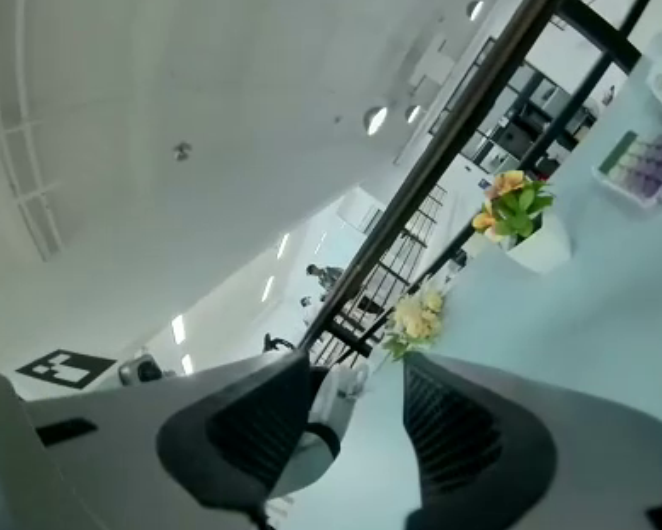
So which is further, the spot at pixel [227, 33] or the spot at pixel [276, 414]? -> The spot at pixel [227, 33].
How far is the spot at pixel [288, 125] to the spot at pixel [142, 92], in feet? No need to be exact. Don't use digits. -> Seven feet.
quick q: the spot at pixel [142, 92] farther from cam than the spot at pixel [191, 241]? -> No.
Need the farther of the spot at pixel [288, 125] and the spot at pixel [177, 164] from the camera. -> The spot at pixel [288, 125].
In this picture, how far from the camera is the spot at pixel [320, 184], in feet? No need to be exact. Don't use digits. -> Sixteen feet.
